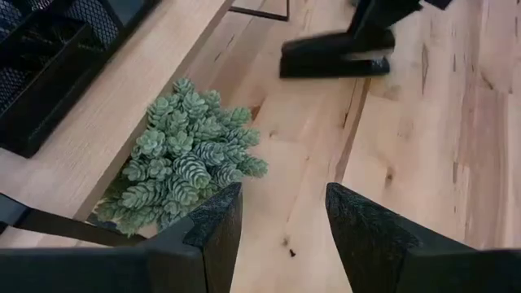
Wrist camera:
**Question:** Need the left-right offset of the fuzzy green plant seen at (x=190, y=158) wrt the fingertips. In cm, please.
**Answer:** Left: 6.3 cm

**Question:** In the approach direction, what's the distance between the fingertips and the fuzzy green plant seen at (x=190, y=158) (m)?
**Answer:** 0.082 m

